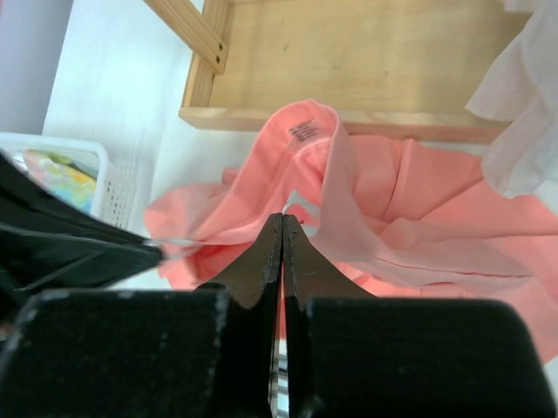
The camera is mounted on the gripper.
<question>How far does the skirt at (418,200) lie from the point of view of this shot (m)? Round it.</question>
<answer>0.41 m.</answer>
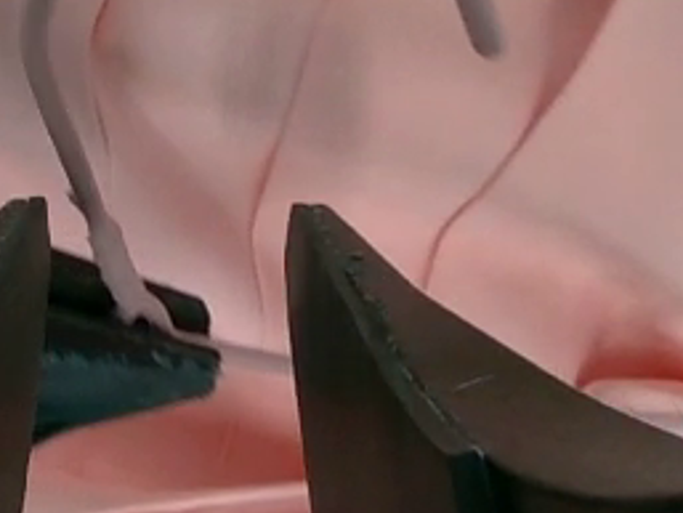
<question>How far does the surface at (607,293) lie from the point of view of this shot (m)? Round it.</question>
<answer>0.24 m.</answer>
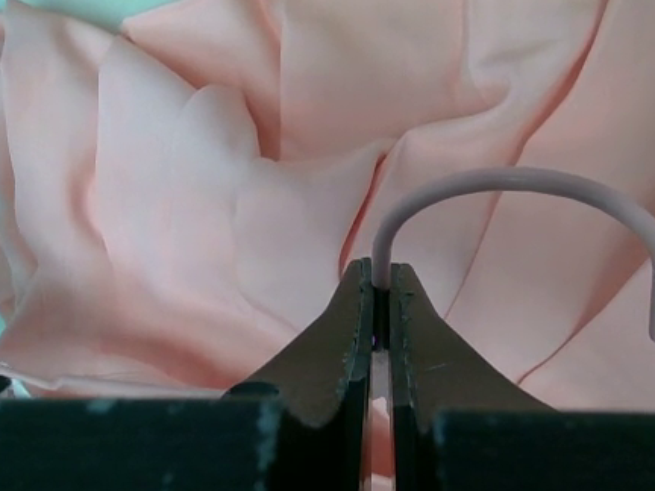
<question>How far does the surface at (134,265) lie from the point of view of this shot (m)? Round it.</question>
<answer>0.33 m.</answer>
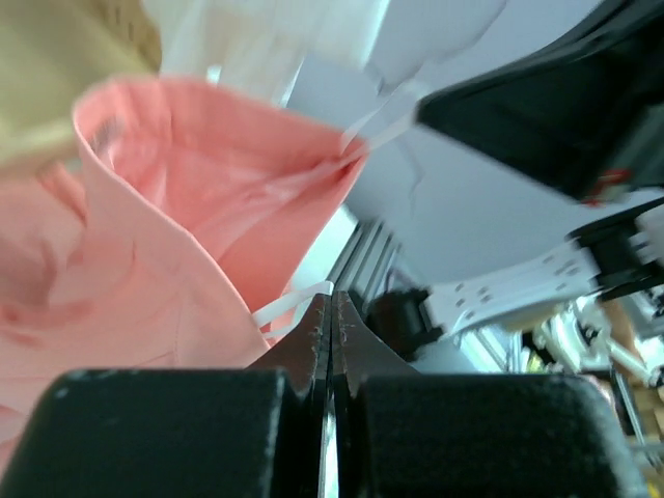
<question>How far does the surface at (338,267) lie from the point of view of this shot (m)? Round it.</question>
<answer>0.66 m.</answer>
